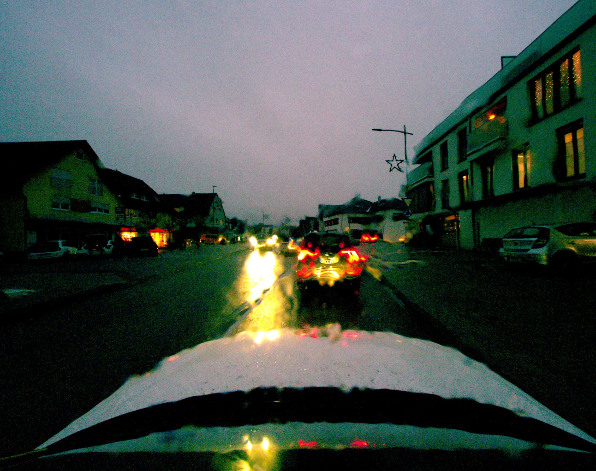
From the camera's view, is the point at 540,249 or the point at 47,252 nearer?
the point at 540,249

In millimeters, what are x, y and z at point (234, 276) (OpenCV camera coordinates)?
(-2312, 1477, 9468)

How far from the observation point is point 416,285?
7043 millimetres

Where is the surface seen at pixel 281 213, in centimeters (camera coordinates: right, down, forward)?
(-118, -171, 1964)

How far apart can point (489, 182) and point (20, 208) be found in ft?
126

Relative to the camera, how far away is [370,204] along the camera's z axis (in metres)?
67.8

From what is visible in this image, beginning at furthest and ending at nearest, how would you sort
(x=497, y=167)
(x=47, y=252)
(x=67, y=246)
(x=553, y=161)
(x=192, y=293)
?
(x=67, y=246) > (x=47, y=252) > (x=497, y=167) > (x=553, y=161) > (x=192, y=293)

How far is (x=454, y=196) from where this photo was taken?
63.4ft

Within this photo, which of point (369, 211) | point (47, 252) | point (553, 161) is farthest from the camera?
point (369, 211)

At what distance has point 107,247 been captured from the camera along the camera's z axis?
1789cm

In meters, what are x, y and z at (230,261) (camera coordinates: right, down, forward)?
(-3.84, 1.44, 14.80)

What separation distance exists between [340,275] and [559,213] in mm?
9942

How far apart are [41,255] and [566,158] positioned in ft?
97.7

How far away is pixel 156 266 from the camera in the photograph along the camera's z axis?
465 inches

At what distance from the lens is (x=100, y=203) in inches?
1268

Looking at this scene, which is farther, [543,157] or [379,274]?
[543,157]

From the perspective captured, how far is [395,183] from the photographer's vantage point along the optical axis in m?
16.6

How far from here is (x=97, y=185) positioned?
32.5m

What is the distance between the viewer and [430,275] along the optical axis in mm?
7971

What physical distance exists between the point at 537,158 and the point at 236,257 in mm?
17301

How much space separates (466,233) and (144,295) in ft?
64.9

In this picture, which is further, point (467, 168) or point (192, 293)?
point (467, 168)

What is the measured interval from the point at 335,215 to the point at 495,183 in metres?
51.4
